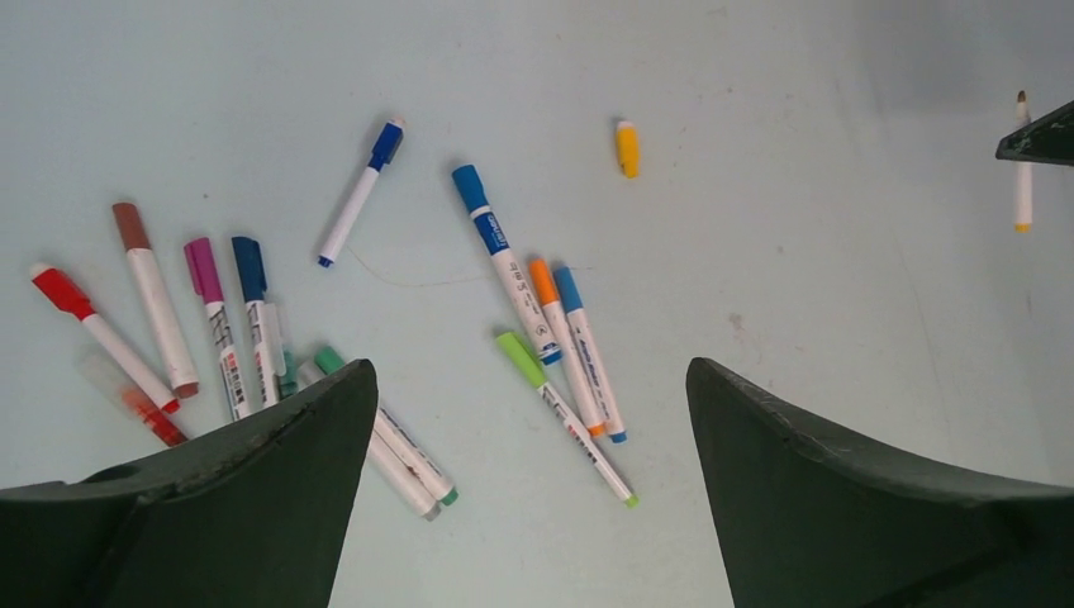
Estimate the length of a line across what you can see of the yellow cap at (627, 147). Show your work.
Real span: about 4.2 cm
Endpoints: (625, 120), (631, 178)
Span in the image = sqrt((631 - 625)^2 + (178 - 120)^2) = 58 px
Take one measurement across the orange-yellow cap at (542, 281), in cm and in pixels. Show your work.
Real span: about 3.0 cm
Endpoints: (535, 260), (550, 302)
Span in the image = sqrt((550 - 535)^2 + (302 - 260)^2) = 45 px
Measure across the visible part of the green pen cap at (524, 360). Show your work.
Real span: about 4.1 cm
Endpoints: (503, 333), (542, 383)
Span in the image = sqrt((542 - 503)^2 + (383 - 333)^2) = 63 px
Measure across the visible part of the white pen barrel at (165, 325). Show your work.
Real span: about 9.0 cm
Endpoints: (138, 248), (188, 391)
Span in the image = sqrt((188 - 138)^2 + (391 - 248)^2) = 151 px
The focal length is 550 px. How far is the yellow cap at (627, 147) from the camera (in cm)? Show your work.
Depth = focal length * real span / span in the image = 550 * 4.2 / 58 = 39.8 cm
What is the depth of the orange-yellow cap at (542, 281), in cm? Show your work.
Depth = focal length * real span / span in the image = 550 * 3.0 / 45 = 36.7 cm
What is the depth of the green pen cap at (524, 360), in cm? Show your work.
Depth = focal length * real span / span in the image = 550 * 4.1 / 63 = 35.8 cm
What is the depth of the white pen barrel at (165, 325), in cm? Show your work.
Depth = focal length * real span / span in the image = 550 * 9.0 / 151 = 32.8 cm
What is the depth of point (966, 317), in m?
0.446
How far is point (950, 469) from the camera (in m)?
0.077
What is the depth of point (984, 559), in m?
0.054
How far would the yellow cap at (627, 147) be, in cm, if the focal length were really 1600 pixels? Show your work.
Depth = focal length * real span / span in the image = 1600 * 4.2 / 58 = 115.9 cm
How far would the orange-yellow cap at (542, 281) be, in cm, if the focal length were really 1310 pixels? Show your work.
Depth = focal length * real span / span in the image = 1310 * 3.0 / 45 = 87.3 cm
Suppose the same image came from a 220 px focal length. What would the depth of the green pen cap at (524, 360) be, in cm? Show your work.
Depth = focal length * real span / span in the image = 220 * 4.1 / 63 = 14.3 cm
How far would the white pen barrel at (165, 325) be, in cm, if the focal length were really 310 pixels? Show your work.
Depth = focal length * real span / span in the image = 310 * 9.0 / 151 = 18.5 cm
